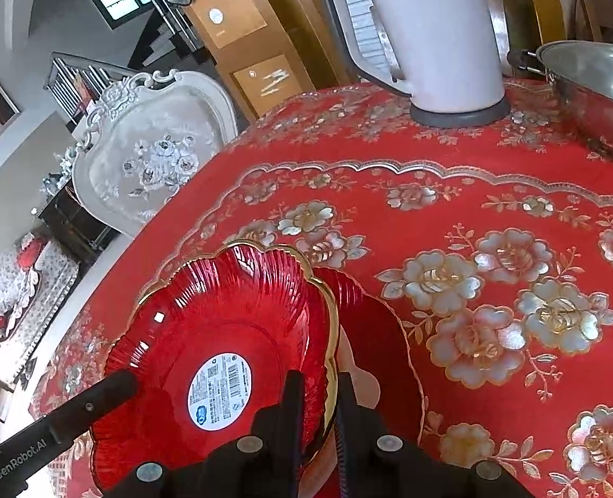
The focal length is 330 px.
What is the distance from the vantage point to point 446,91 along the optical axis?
0.330 m

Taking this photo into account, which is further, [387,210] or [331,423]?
[387,210]

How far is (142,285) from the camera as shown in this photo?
404 mm

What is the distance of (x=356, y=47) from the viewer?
1.069ft

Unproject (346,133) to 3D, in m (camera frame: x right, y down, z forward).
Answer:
(0.055, -0.165, 0.444)

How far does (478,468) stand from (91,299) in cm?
58.1

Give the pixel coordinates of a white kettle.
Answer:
[433,21]

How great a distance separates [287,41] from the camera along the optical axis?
937 millimetres

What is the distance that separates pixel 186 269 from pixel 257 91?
1.192 meters

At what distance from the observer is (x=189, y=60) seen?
304.8cm

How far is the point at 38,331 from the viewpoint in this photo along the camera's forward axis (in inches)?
93.35

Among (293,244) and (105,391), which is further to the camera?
(293,244)

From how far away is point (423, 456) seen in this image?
0.218 ft

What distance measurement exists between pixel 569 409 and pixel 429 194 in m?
0.217

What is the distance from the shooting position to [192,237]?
0.425m

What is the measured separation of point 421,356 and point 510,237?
0.389ft

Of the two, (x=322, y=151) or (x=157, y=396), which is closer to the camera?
(x=157, y=396)

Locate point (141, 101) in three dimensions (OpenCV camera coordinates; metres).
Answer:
(-0.441, -0.415, 0.743)
